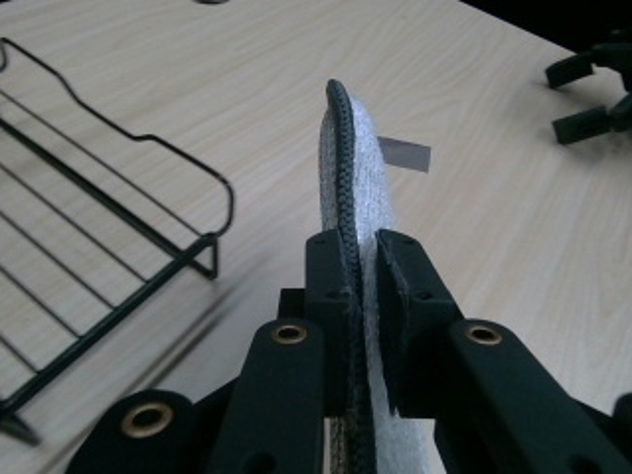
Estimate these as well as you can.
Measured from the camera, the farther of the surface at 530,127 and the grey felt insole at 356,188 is the surface at 530,127.
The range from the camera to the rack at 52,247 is 235 mm.
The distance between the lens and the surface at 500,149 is 359 mm.
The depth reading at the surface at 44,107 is 304 mm.
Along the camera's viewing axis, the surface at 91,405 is 191 mm out.
